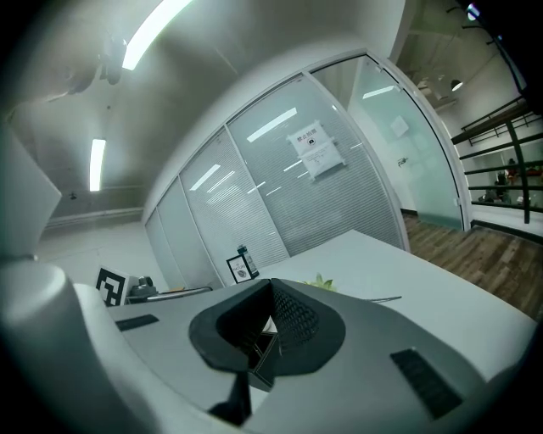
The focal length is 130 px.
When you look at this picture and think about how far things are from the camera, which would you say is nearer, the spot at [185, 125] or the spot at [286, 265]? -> spot at [286, 265]
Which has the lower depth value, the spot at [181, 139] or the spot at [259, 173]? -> spot at [259, 173]
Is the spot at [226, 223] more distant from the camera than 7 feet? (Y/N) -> N
